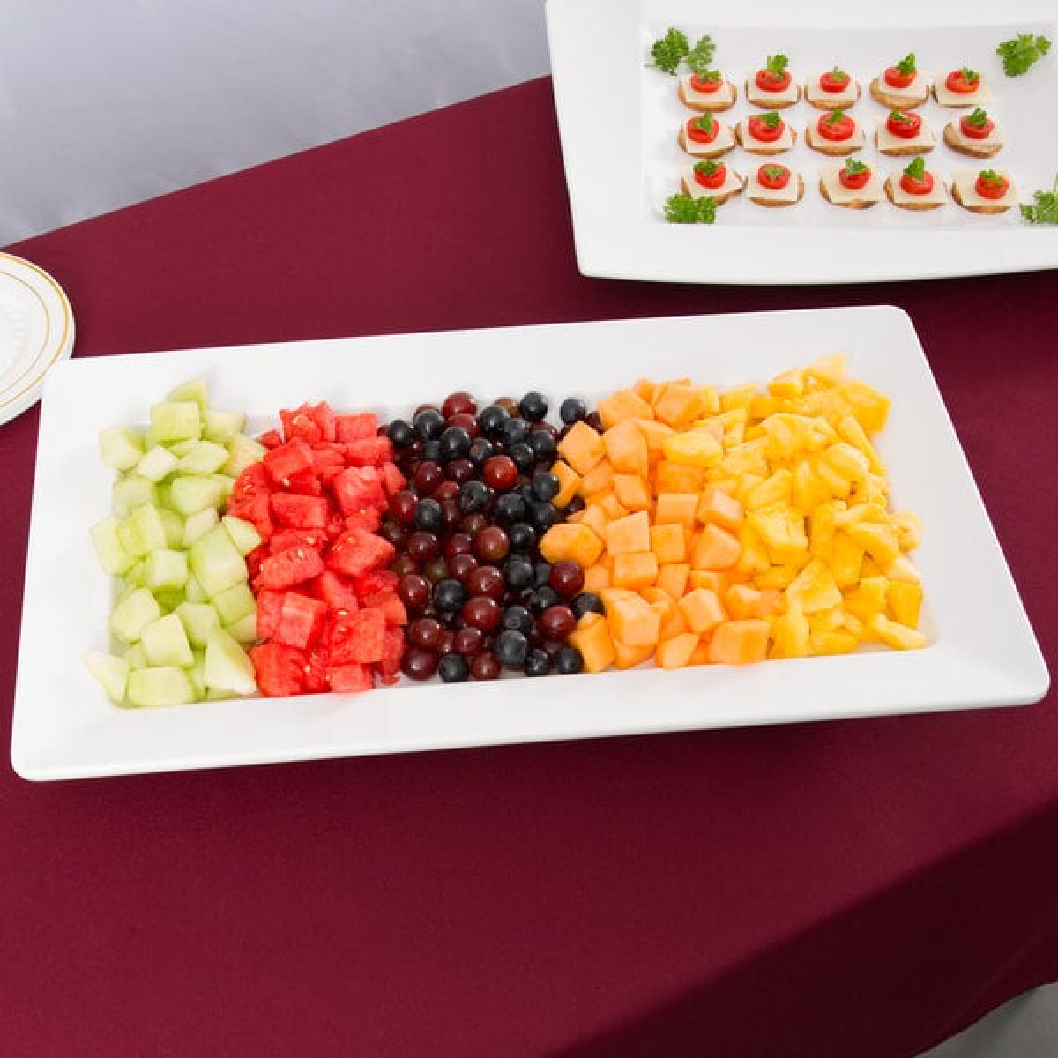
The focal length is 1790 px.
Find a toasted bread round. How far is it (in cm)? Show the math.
Pixel: (711, 194)
Endpoints: (679, 186), (741, 193)
Size in the image = √((741 − 679)² + (193 − 186)²) = 62 px
Actual size ≈ 4.3 cm
Distance = focal length × actual size / size in the image = 1790 × 4.3 / 62 = 124.1 cm
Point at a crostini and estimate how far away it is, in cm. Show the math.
Pixel: (850, 186)
Endpoints: (820, 178), (882, 193)
Size in the image = √((882 − 820)² + (193 − 178)²) = 64 px
Actual size ≈ 4.4 cm
Distance = focal length × actual size / size in the image = 1790 × 4.4 / 64 = 123.1 cm
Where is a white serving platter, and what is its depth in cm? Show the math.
Pixel: (505, 709)
Endpoints: (25, 582), (984, 526)
Size in the image = √((984 − 25)² + (582 − 526)²) = 961 px
Actual size ≈ 52.7 cm
Distance = focal length × actual size / size in the image = 1790 × 52.7 / 961 = 98.2 cm
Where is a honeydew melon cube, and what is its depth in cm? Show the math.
Pixel: (217, 561)
Endpoints: (210, 529), (224, 589)
Size in the image = √((224 − 210)² + (589 − 529)²) = 62 px
Actual size ≈ 3.4 cm
Distance = focal length × actual size / size in the image = 1790 × 3.4 / 62 = 98.2 cm
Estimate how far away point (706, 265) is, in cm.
116.4
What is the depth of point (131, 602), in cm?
98.3
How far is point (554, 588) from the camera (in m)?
0.998
